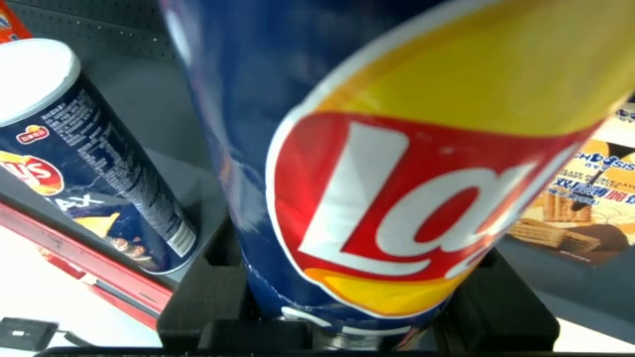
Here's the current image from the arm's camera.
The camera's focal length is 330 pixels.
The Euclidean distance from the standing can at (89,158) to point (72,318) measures 130 cm.
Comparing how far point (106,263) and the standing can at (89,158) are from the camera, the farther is point (106,263).
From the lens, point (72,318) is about 115 cm away.
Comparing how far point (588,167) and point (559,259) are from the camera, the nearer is point (588,167).
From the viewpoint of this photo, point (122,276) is 35 cm away.
